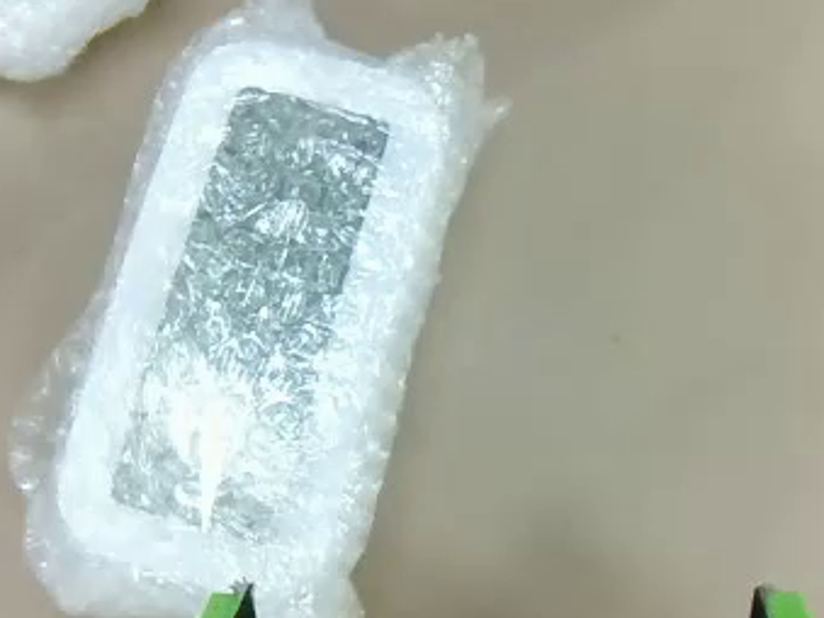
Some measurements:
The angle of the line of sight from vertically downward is 13°.
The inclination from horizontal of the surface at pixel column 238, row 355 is 0°.
